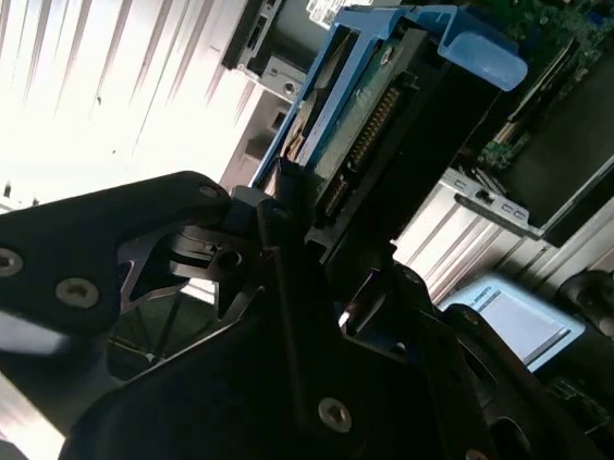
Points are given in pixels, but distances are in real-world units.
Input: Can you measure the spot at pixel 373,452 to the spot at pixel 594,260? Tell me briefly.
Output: Close to 71.4 cm.
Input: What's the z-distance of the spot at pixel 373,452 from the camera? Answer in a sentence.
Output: It's about 6.8 cm away.
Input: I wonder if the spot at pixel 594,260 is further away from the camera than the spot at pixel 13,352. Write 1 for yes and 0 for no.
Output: 1
